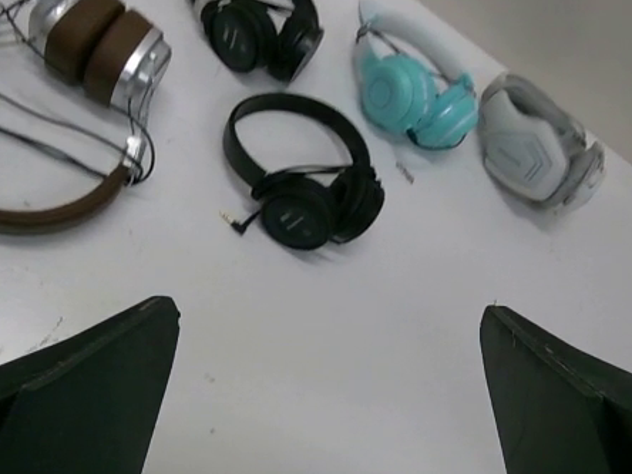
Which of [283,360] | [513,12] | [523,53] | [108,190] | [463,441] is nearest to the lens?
[108,190]

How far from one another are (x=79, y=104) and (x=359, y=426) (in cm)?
36.6

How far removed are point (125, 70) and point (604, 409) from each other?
1.421 ft

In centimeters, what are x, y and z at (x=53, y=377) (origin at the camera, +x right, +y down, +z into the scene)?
(-4.3, 2.3, 9.3)

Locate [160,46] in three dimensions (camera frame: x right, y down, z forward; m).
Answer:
(-0.124, -0.152, 0.455)

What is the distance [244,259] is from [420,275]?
0.681ft

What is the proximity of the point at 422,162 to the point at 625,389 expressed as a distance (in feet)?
2.00

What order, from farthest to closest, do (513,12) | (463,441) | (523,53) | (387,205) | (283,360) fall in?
1. (523,53)
2. (513,12)
3. (387,205)
4. (463,441)
5. (283,360)

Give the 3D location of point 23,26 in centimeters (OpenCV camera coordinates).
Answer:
(-24.0, -17.3, 47.4)

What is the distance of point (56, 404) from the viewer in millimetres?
93

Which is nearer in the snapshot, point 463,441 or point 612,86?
point 463,441

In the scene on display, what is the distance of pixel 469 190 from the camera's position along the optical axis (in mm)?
707

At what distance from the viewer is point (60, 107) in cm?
46.6

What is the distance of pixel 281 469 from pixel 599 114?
2.578ft

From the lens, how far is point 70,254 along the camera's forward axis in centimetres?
42.7

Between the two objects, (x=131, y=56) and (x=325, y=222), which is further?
(x=325, y=222)

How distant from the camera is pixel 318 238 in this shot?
505 millimetres

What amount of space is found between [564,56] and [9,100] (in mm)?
745

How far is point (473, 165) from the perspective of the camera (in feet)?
2.39

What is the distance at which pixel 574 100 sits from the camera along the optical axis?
0.90 metres

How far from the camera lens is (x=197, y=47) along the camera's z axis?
56.2 cm

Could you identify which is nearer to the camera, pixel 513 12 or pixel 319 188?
pixel 319 188

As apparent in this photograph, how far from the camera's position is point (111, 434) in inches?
4.45
